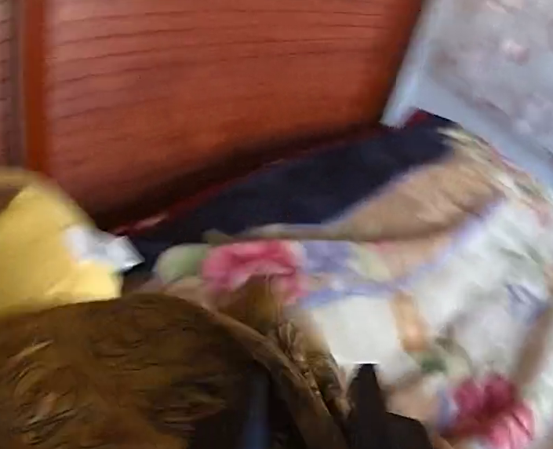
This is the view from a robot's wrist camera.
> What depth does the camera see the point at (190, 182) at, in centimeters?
It's roughly 77.7 centimeters from the lens.
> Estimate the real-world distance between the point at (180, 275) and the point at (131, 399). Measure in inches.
The distance is about 14.8 inches.
